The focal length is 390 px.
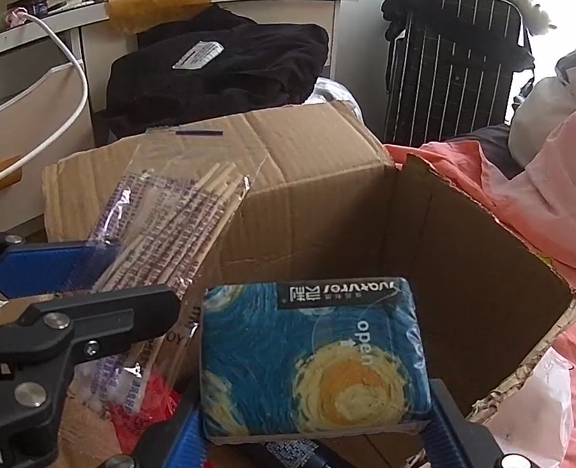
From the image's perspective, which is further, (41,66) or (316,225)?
(41,66)

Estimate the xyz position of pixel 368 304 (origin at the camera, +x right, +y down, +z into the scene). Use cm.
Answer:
(2.3, 2.0, 10.9)

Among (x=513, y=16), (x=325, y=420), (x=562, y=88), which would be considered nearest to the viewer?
(x=325, y=420)

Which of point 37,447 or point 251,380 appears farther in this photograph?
point 251,380

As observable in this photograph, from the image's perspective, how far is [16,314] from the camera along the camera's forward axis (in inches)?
6.11

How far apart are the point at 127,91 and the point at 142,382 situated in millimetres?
370

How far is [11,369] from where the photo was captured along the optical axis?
0.229 feet

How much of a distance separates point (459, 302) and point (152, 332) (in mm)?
218

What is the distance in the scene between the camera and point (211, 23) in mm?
490

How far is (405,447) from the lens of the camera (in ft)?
0.792

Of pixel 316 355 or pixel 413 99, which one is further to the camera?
pixel 413 99

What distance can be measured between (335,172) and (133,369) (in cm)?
17.8

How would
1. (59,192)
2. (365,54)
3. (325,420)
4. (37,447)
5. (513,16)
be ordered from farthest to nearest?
(365,54)
(513,16)
(59,192)
(325,420)
(37,447)

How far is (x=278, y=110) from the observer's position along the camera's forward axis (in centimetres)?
28.9

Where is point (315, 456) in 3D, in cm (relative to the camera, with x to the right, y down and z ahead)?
(1.5, 13.8, 21.7)

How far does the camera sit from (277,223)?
251 millimetres

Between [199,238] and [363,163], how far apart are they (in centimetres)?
15.9

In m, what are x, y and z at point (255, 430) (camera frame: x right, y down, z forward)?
(-0.009, 0.051, 0.093)

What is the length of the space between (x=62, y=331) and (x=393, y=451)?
0.245m

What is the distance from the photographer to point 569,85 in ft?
1.720

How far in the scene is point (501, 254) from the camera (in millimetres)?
214

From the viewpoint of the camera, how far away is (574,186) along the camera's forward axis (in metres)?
0.420

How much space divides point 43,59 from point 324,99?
432mm
